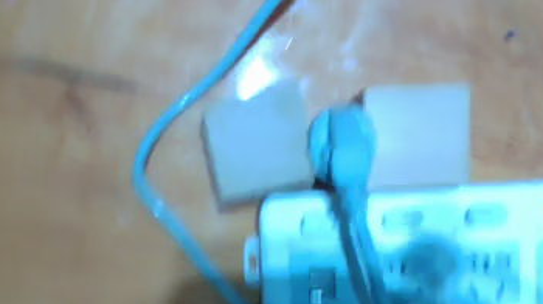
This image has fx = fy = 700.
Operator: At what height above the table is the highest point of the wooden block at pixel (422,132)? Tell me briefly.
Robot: Its top is 0.051 meters up.
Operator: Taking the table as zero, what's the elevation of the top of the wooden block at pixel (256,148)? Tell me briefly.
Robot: Its top is 0.050 meters up.
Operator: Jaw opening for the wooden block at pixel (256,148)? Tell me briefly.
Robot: 0.050 meters, roughly.
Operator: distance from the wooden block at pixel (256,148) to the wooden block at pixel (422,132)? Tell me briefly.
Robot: Best guess: 0.080 meters.
